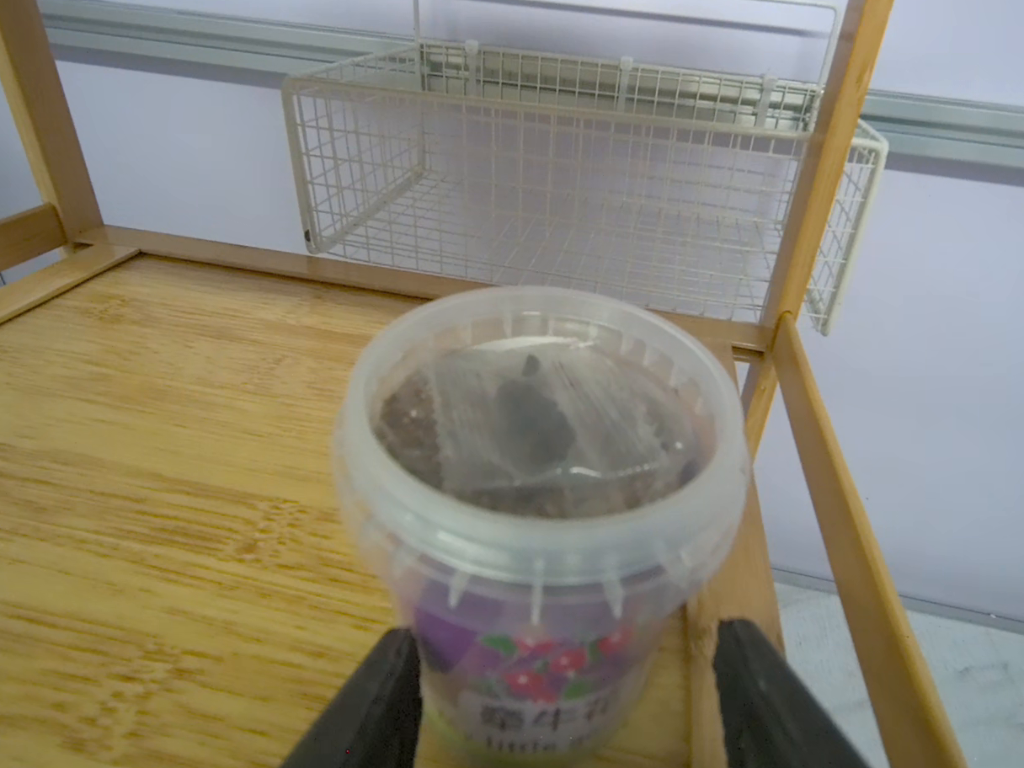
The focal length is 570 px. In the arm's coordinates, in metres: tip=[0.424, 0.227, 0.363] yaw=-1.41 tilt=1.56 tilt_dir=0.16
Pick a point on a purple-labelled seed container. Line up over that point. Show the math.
Purple-labelled seed container: at (521, 706)
Spot straight below the gripper: (565, 710)
Gap right in the picture ≈ -0.008 m
Gap up in the picture ≈ -0.006 m
Picture right, in the arm's axes = (cos(yaw), sin(yaw)) = (cos(-1.41), sin(-1.41)) = (0.160, -0.987)
Picture up, in the arm's axes = (-sin(yaw), cos(yaw)) = (0.987, 0.160)
Move = gap right · picture right + gap up · picture up = -0.008 · (0.160, -0.987) + (-0.006) · (0.987, 0.160) = (-0.007, 0.007) m
New position = tip + move = (0.424, 0.227) + (-0.007, 0.007) = (0.417, 0.234) m
Length of the move = √((-0.007)² + 0.007²) = 0.010 m
Lined up before the move (within 0.02 m)? 0.010 < 0.02, so yes
